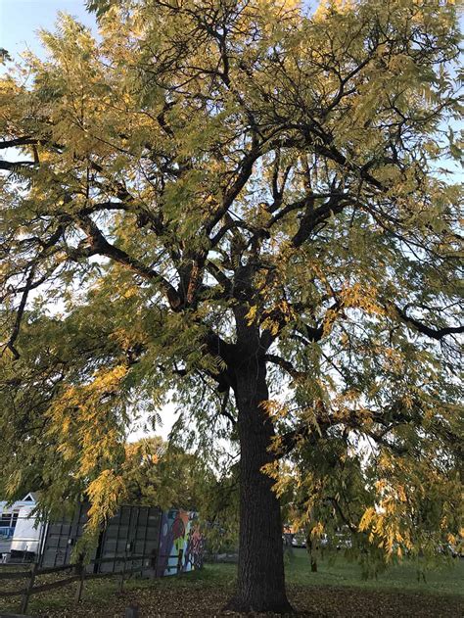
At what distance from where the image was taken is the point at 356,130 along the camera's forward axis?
16.2 feet

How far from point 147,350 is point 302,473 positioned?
2.93 metres

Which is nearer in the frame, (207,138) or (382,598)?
(207,138)

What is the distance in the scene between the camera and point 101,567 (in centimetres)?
1538

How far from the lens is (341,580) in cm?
1773

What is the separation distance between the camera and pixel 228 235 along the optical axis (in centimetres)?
882

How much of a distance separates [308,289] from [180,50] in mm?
3303

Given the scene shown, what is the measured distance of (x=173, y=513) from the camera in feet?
59.2

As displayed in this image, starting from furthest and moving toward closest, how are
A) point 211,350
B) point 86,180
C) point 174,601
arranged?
1. point 174,601
2. point 211,350
3. point 86,180

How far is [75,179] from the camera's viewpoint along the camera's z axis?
6.41 m

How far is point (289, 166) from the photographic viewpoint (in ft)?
28.1

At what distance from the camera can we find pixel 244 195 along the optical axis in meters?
9.66

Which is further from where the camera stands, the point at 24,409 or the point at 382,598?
the point at 382,598

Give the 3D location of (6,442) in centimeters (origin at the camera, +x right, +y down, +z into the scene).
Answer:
(-405, 239, 863)

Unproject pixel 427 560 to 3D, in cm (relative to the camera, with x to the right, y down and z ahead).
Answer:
(225, 290, 555)

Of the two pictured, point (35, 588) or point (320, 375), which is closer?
point (320, 375)

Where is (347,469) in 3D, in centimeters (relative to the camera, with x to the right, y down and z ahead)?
(157, 218, 655)

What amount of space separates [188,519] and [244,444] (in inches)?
493

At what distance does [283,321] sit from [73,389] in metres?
3.55

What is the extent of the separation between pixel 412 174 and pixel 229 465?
823cm

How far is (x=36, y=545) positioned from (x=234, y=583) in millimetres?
11383

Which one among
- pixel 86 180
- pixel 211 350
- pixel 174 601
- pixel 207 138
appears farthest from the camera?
pixel 174 601

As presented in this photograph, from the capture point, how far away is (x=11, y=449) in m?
8.91
